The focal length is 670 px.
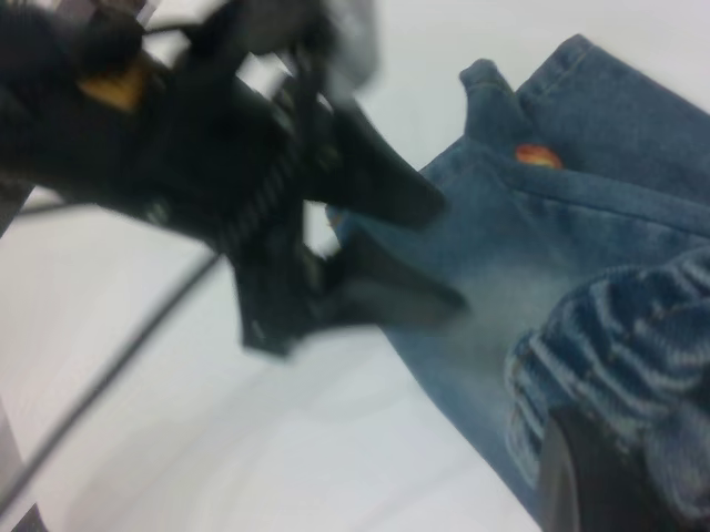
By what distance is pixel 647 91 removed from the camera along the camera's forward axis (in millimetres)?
392

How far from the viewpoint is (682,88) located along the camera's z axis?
1.270 feet

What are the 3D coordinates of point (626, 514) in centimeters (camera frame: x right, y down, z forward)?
(3.6, 3.1, 8.8)

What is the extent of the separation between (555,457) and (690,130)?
0.316 metres

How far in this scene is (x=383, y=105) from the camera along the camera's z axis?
543 millimetres

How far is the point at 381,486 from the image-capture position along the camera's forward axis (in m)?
0.396

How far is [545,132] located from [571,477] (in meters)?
0.355

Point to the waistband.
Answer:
(621, 355)

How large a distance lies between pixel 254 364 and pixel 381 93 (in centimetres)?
23.9

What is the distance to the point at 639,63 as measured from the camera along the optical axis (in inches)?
16.18

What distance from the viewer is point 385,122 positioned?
20.93 inches

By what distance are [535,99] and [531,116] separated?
1.3 cm

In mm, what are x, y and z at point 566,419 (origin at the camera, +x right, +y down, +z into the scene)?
(38, 26, 118)

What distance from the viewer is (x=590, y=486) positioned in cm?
9.5

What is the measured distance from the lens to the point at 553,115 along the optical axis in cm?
42.4
